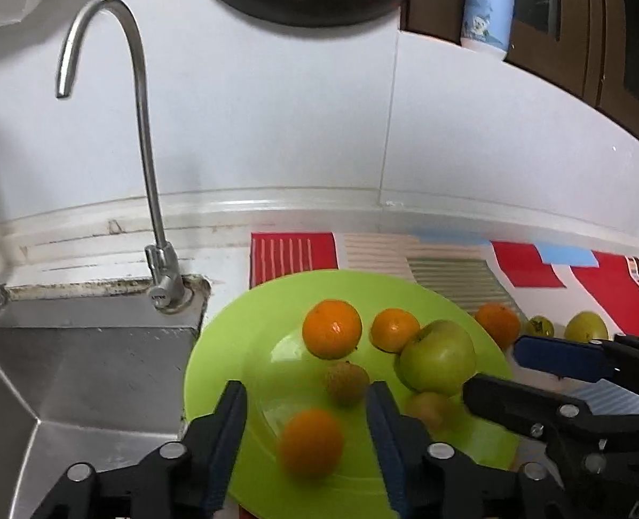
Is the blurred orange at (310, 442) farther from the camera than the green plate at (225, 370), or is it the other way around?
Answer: My answer is the green plate.
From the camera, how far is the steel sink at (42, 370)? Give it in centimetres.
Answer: The steel sink at (42, 370) sits about 27.0 cm away.
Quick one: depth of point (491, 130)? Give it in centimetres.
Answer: 33.8 cm or so.
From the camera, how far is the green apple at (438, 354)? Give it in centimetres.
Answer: Looks like 17.7 cm.
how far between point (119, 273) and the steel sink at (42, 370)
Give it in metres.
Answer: Estimated: 0.161 m.
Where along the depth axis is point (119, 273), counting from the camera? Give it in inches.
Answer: Estimated at 12.2 in.
